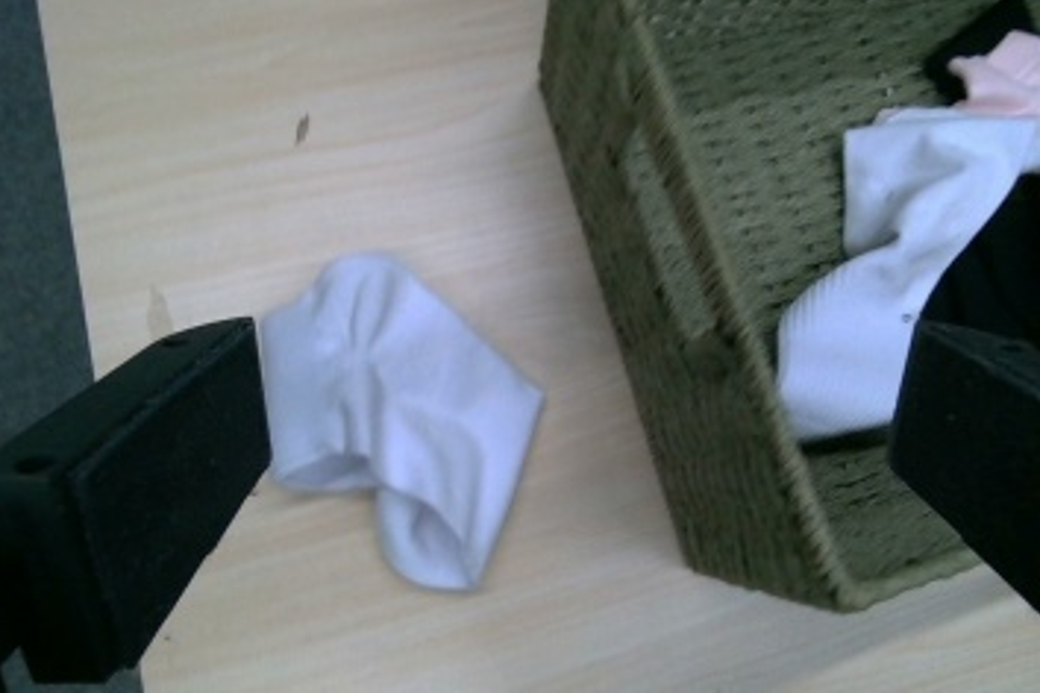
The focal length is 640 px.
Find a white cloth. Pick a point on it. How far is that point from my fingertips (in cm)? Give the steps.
Where the fingertips would meet: at (591, 352), depth ≈ 11.2 cm
White cloth: at (403, 406), depth ≈ 27.1 cm
Ahead = object depth − fingertip depth = 27.1 − 11.2 = 15.9 cm
Right of the fingertips ≈ -6.5 cm
Down from the fingertips ≈ 2.6 cm
Straight-line distance = √(ahead² + right² + down²) = √(15.9² + (-6.5)² + 2.6²) = 17.4 cm
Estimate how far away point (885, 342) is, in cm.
28.7
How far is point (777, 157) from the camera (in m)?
0.331
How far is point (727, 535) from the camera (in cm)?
23.2
